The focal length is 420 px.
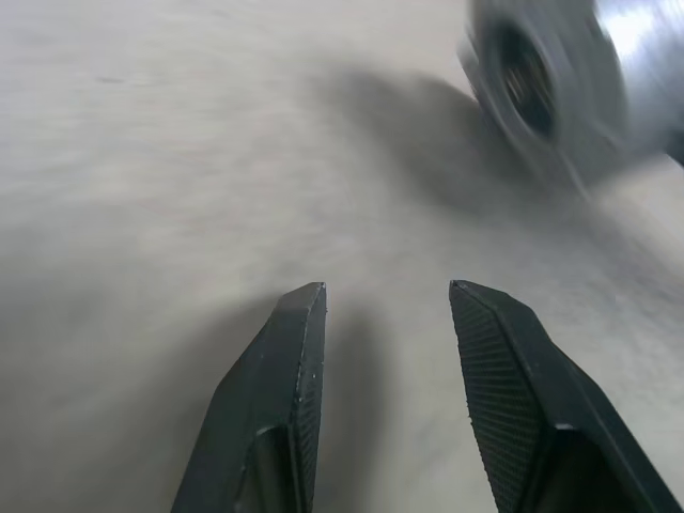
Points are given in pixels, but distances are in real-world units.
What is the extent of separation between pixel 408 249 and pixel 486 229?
4.1 cm

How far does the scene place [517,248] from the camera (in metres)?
0.162

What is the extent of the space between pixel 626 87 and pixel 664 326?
0.351 ft

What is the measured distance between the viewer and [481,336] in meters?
0.084

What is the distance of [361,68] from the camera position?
0.653ft

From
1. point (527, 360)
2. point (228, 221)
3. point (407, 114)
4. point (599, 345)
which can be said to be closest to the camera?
point (527, 360)

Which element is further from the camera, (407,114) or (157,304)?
(407,114)

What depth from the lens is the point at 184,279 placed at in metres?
0.099

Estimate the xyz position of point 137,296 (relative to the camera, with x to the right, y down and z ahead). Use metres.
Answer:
(-0.045, 0.008, 0.092)

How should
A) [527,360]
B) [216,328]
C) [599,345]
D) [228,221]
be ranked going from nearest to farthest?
1. [527,360]
2. [216,328]
3. [228,221]
4. [599,345]

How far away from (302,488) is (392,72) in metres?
0.196

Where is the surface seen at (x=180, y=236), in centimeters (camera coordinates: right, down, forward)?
(-4.1, -0.6, 10.6)

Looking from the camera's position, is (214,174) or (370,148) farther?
(370,148)

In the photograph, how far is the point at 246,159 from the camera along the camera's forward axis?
0.133 m

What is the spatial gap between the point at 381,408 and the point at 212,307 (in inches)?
1.77

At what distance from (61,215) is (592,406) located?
110 millimetres

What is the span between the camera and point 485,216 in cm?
16.5

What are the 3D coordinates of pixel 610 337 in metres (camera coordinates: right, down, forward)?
(0.097, 0.028, 0.150)

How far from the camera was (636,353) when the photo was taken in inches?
5.92

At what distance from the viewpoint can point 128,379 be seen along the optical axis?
0.079 metres

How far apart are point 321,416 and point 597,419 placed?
0.163 feet

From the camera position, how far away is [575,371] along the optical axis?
66 mm
